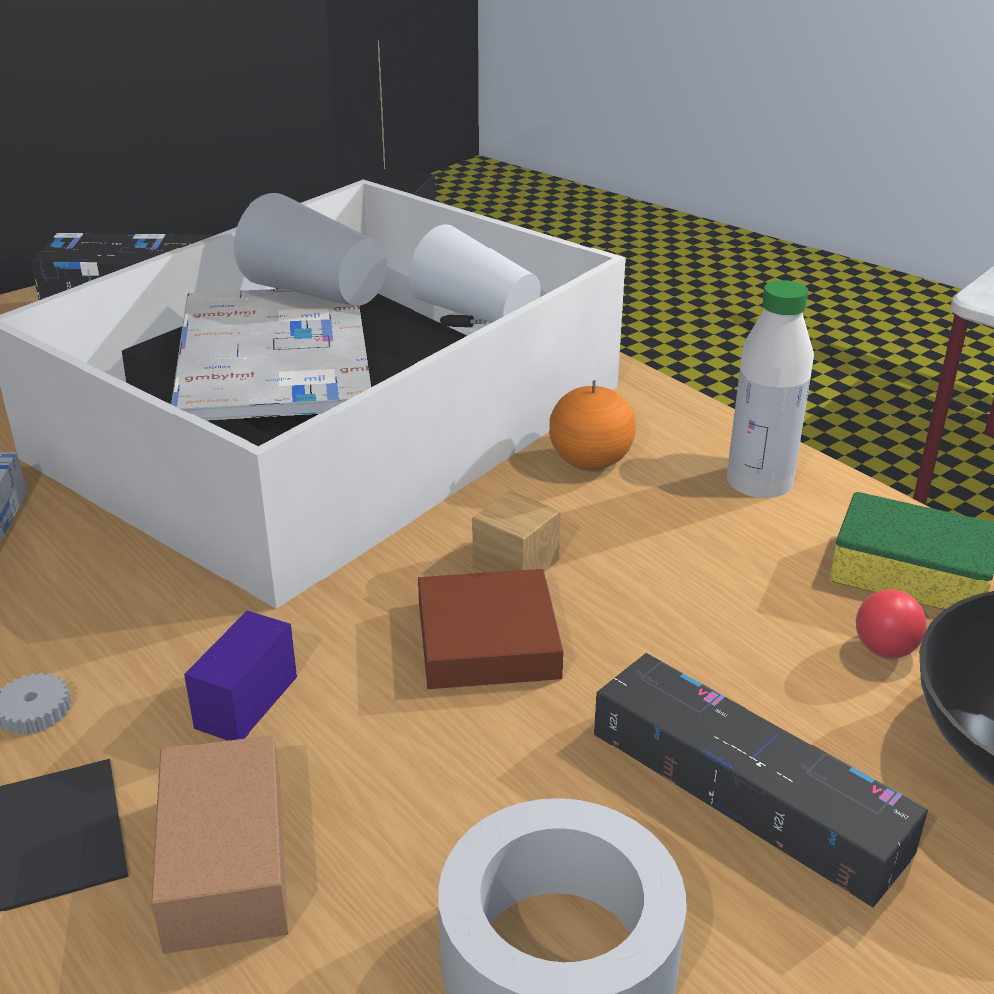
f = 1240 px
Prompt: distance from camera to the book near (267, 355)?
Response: The book near (267, 355) appears at a camera distance of 92.9 cm.

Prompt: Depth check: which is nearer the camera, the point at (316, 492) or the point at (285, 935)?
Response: Of the point at (316, 492) and the point at (285, 935), the lower depth value goes to the point at (285, 935).

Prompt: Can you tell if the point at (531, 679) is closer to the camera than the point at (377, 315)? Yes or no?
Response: Yes.

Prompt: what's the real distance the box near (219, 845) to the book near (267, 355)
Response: The direct distance between the box near (219, 845) and the book near (267, 355) works out to 42.4 cm.

